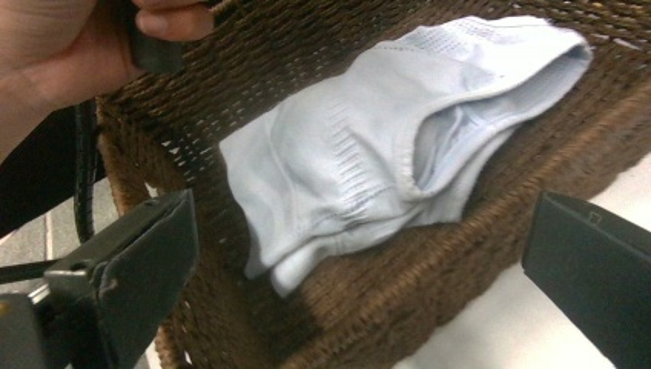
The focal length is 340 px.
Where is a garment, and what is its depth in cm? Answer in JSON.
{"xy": [384, 131], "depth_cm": 21.6}
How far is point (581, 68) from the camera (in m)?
0.26
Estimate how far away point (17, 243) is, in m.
1.27
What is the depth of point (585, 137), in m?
0.12
